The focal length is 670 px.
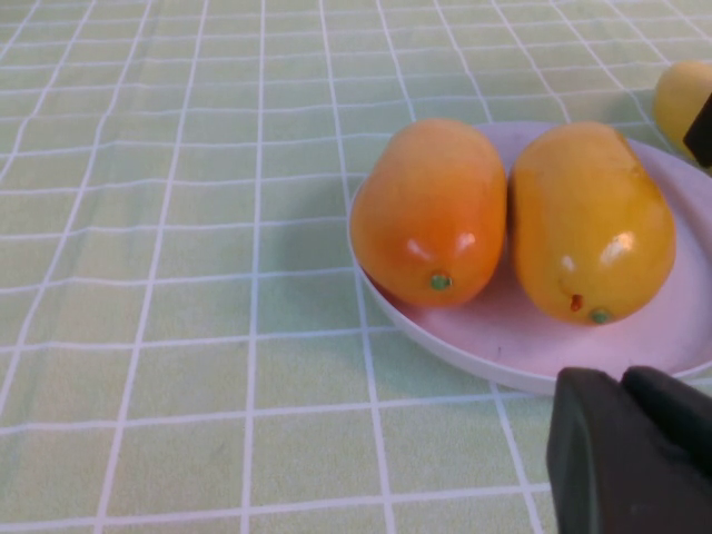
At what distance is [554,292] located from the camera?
0.839 feet

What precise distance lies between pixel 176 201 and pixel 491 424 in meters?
0.21

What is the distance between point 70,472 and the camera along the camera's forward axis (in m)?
0.24

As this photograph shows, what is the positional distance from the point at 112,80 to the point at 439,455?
36.5 centimetres

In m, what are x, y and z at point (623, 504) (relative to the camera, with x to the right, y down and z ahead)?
(0.028, 0.023, 0.069)

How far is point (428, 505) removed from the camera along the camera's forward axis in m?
0.23

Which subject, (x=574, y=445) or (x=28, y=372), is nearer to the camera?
(x=574, y=445)

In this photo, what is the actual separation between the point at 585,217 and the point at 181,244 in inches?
7.60

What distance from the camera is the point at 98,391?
271 millimetres

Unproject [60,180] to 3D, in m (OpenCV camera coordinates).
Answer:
(-0.164, -0.054, 0.383)

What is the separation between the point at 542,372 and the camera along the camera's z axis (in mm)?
270

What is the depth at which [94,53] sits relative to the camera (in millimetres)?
508

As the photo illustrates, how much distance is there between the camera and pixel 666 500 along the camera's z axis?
0.07m

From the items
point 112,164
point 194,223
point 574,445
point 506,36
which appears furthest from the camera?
point 506,36

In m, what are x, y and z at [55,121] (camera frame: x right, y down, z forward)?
(-0.189, -0.099, 0.433)

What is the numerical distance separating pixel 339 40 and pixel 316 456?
0.36 metres

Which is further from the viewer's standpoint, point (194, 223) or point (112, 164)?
point (112, 164)

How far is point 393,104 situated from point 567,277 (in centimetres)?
22.6

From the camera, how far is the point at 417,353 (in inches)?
11.07

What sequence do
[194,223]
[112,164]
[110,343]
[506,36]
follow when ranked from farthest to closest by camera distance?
[506,36]
[112,164]
[194,223]
[110,343]

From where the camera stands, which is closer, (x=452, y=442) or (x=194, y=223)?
(x=452, y=442)

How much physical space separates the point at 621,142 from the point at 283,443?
7.51 inches

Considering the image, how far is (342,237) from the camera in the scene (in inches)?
13.33
